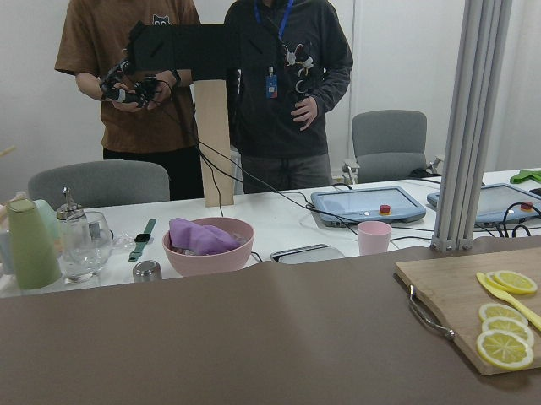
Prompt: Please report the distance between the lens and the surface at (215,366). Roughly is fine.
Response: approx. 0.5m

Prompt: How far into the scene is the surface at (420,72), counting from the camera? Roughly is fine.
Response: approx. 2.6m

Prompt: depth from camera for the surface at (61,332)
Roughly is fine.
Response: approx. 0.5m

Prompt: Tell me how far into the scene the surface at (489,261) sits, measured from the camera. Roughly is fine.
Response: approx. 0.7m

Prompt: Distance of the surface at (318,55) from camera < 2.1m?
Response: yes

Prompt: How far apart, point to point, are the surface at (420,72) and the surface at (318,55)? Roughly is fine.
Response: approx. 1.4m

